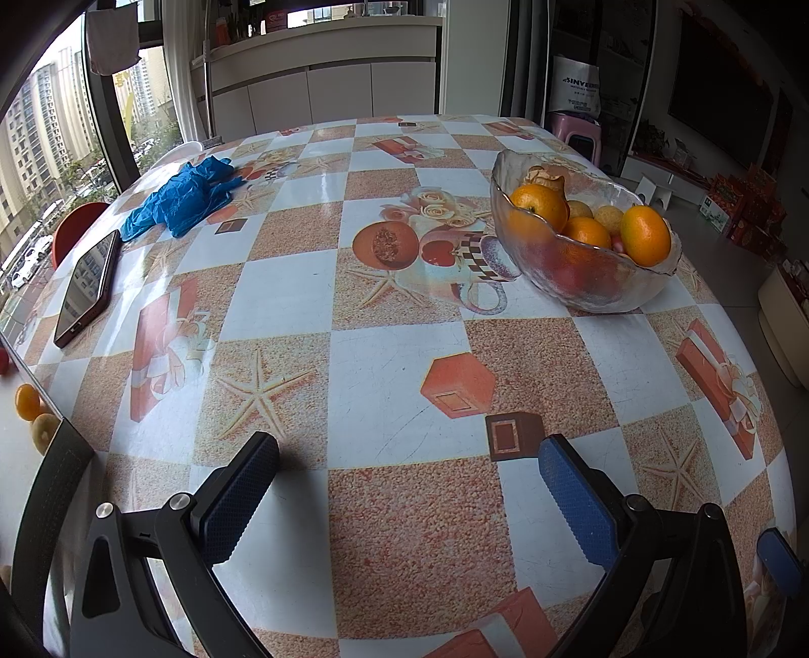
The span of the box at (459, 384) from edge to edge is 0.033 m.
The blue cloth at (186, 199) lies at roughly 0.209 m from the camera.
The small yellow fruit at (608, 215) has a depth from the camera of 0.165 m.
